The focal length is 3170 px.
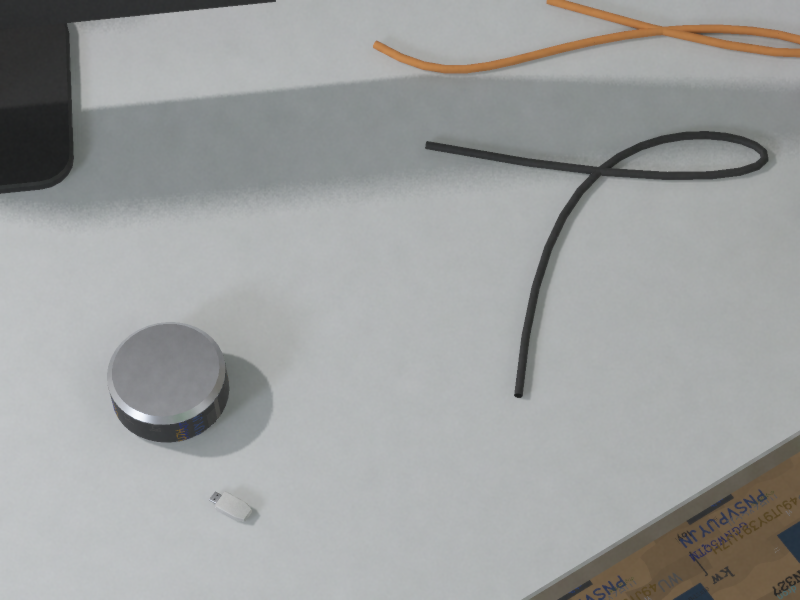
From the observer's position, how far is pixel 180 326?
2277 mm

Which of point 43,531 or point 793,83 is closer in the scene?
point 43,531

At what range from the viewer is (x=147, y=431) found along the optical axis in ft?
7.386

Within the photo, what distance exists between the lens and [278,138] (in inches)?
94.62

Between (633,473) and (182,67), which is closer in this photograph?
(633,473)

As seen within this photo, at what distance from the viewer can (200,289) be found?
233.4cm

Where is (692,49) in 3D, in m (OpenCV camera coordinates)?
(0.224, -0.192, 2.426)

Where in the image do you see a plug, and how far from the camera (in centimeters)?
(231, 506), 222.7 centimeters

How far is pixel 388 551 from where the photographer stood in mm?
2209

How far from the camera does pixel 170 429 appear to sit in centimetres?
224.5

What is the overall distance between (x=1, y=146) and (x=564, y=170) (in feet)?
1.398

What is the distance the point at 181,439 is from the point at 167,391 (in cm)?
3.7

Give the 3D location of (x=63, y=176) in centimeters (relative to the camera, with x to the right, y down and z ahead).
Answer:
(-25.3, -9.3, 238.9)

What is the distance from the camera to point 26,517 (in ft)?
7.348

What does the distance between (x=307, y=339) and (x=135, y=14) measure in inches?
10.86

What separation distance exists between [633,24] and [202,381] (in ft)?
1.499

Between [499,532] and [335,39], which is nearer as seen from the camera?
[499,532]

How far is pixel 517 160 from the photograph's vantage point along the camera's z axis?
237.3cm
